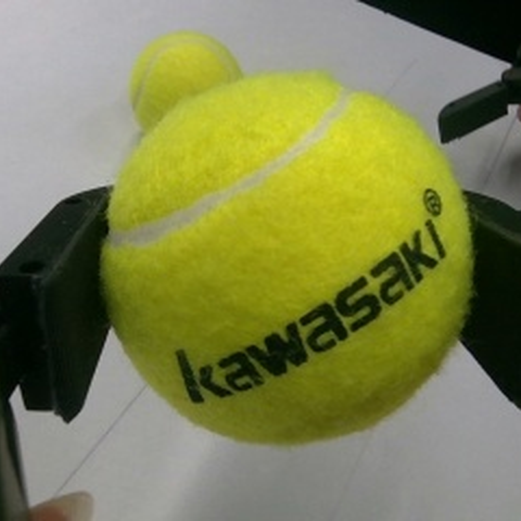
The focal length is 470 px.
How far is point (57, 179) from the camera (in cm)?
26.3
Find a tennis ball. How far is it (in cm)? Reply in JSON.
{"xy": [287, 246], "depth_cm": 5.5}
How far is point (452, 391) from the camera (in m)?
0.223
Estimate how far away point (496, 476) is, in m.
0.202
